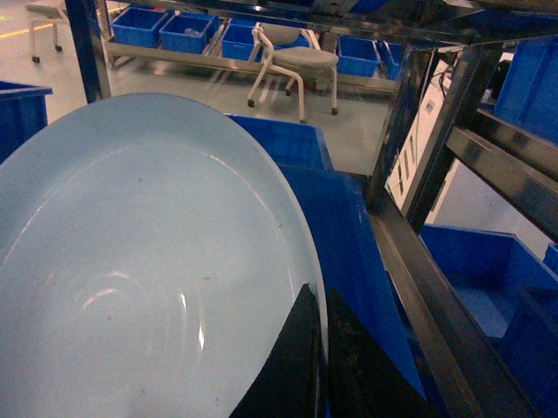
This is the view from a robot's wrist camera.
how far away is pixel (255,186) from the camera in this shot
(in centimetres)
11.4 cm
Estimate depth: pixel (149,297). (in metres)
0.128 m
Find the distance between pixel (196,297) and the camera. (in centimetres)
12.1 cm
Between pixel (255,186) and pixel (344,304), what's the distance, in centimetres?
4.8 cm
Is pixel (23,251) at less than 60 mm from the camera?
no
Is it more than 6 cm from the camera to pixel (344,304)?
yes
